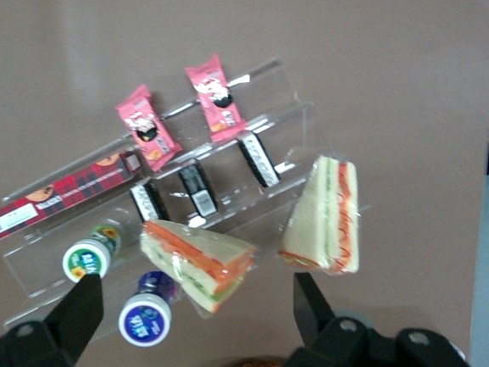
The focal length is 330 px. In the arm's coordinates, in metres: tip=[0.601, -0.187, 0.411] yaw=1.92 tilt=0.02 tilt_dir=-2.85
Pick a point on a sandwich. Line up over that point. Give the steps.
Sandwich: at (207, 261)
Going straight down, the gripper lands at: (216, 170)
Offset right in the image ≈ -0.008 m
Offset up in the image ≈ -0.072 m
Image right, in the arm's axes = (cos(yaw), sin(yaw)) = (cos(1.92), sin(1.92)) = (-0.342, 0.940)
Image up, in the arm's axes = (-sin(yaw), cos(yaw)) = (-0.940, -0.342)
Move = offset right × image right + offset up × image up = -0.008 × (-0.342, 0.940) + (-0.072) × (-0.940, -0.342) = (0.070, 0.017) m
Target = tip + move = (0.601, -0.187) + (0.070, 0.017) = (0.671, -0.170) m
Length of the move = √(0.070² + 0.017²) = 0.072 m
Lined up already (within 0.02 m)? 0.072 ≥ 0.02, so no
